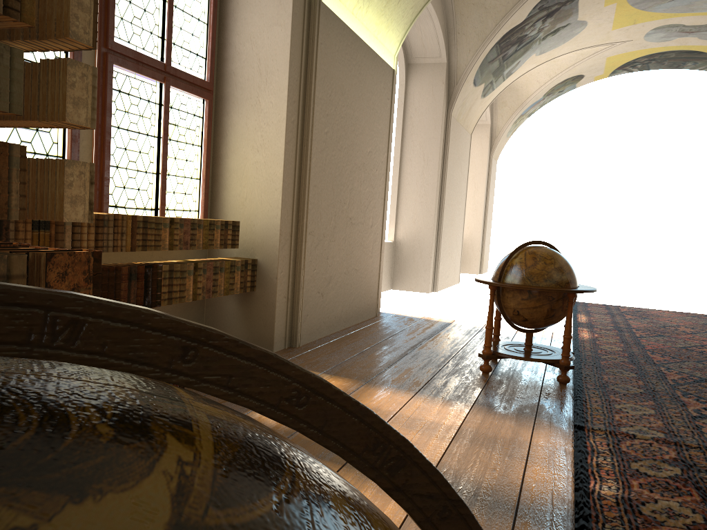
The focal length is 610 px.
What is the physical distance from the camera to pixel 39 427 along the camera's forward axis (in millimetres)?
302

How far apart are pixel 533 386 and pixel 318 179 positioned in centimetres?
340

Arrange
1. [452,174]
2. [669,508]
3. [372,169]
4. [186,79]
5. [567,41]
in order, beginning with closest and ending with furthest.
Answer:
[669,508], [186,79], [372,169], [452,174], [567,41]

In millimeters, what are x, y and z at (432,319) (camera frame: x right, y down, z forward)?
(1305, 704, 10103)

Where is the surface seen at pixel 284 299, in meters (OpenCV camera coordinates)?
(-0.78, 0.25, 6.97)

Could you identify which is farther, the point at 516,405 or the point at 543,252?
the point at 543,252

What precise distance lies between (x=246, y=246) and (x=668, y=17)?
14802 mm

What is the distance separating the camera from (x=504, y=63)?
50.4 feet

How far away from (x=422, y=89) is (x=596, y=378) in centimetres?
927

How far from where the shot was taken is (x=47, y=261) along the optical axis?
99.9 inches

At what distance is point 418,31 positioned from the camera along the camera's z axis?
1317cm

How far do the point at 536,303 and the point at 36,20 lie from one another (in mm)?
5062

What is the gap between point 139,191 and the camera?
229 inches

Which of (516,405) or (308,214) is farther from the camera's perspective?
(308,214)

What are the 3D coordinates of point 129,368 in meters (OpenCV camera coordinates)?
(-0.14, 0.06, 0.38)

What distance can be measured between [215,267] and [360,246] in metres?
3.37

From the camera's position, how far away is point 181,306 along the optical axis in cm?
665

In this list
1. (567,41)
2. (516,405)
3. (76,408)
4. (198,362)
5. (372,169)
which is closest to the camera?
(76,408)

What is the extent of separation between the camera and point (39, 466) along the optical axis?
27cm

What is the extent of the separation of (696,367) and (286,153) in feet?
18.2

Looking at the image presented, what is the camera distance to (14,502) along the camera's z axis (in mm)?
250

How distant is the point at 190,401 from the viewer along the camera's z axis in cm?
42

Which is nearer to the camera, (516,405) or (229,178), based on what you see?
(516,405)
